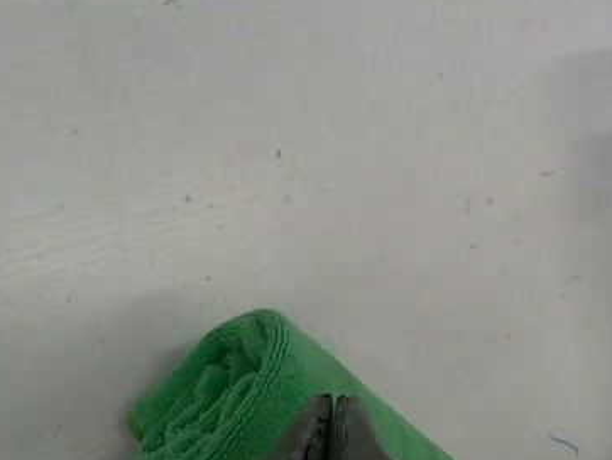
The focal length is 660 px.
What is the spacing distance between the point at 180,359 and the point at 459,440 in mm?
136

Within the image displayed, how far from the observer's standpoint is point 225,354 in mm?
215

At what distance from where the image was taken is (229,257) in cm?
25.9

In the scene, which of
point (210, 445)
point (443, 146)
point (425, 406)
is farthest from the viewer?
point (443, 146)

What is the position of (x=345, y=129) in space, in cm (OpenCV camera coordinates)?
(1.8, -4.4, 29.6)

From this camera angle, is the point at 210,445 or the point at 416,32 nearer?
the point at 210,445

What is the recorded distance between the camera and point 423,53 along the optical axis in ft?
1.06

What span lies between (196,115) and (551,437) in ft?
0.76

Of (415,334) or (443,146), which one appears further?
(443,146)

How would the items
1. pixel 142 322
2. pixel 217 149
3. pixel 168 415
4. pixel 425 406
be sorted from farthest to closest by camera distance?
pixel 425 406
pixel 217 149
pixel 142 322
pixel 168 415

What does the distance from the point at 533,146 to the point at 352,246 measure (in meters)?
0.13

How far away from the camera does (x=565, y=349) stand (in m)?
0.34

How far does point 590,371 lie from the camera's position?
34.1 centimetres

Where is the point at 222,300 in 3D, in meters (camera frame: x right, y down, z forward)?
(-0.032, 0.027, 0.255)

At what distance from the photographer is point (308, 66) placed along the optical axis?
0.960 ft

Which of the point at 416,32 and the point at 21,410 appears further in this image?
the point at 416,32

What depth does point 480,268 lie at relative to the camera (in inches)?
12.51

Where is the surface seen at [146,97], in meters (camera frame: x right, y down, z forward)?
(-0.059, -0.049, 0.257)

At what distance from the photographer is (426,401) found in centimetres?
28.9

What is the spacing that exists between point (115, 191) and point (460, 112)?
174mm

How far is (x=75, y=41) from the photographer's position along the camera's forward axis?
0.818 feet

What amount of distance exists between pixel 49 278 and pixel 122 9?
104 millimetres

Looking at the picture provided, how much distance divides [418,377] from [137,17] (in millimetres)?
186
